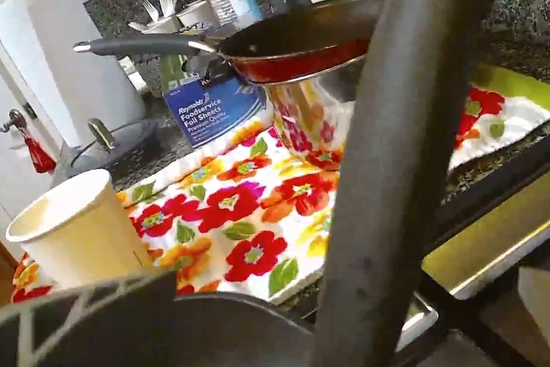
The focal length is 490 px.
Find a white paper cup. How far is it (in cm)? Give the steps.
Pixel: (77, 230)
Opposite edges: (35, 260), (125, 215)
Size in pixels = √((125 − 35)² + (260 − 215)²) = 101 px
Physical size ≈ 7.1 cm
Distance = focal length × physical size / size in pixels = 490 × 7.1 / 101 = 34.4 cm
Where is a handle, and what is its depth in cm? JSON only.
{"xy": [140, 44], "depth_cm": 52.4}
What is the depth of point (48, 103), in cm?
82.1
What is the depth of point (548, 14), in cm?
49.3
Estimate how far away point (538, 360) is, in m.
0.203
